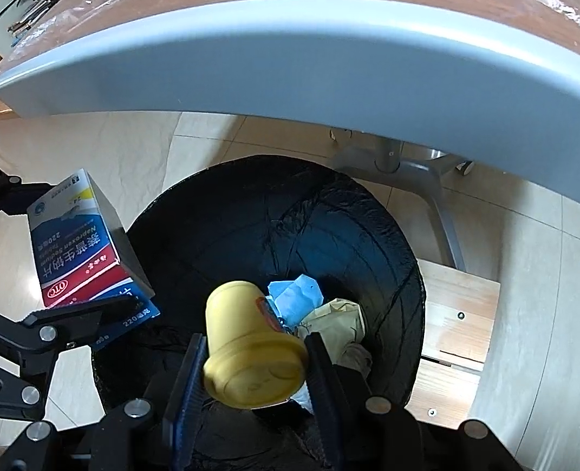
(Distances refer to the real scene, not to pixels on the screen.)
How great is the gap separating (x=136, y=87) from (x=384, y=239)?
17.4cm

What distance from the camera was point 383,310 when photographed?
0.849ft

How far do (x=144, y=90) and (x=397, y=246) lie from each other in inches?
6.49

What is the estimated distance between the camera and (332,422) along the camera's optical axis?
0.234 feet

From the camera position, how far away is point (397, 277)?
216mm

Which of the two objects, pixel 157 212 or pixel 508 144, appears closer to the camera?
pixel 508 144

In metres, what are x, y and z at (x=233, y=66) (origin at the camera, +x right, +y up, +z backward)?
(-0.014, 0.047, -0.083)

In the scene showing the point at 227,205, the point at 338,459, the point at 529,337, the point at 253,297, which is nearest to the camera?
the point at 338,459

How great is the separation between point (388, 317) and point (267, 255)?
14.9 centimetres

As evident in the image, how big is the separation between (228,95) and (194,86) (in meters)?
0.012

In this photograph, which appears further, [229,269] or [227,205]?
[229,269]

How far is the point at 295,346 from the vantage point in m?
0.098

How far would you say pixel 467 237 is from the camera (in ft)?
2.794

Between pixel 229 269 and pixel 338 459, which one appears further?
pixel 229 269

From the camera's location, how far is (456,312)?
0.395m

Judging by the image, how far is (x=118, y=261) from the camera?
0.436 feet

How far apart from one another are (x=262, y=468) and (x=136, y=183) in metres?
0.649

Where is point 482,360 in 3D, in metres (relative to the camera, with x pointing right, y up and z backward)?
(0.258, -0.156, -0.364)

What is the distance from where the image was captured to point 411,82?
67 millimetres

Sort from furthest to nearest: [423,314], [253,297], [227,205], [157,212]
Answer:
[227,205] > [157,212] > [423,314] > [253,297]

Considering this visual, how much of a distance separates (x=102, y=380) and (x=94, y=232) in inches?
4.87

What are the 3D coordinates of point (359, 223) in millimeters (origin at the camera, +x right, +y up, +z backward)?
(51, 9, -239)

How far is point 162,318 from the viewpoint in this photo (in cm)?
28.5
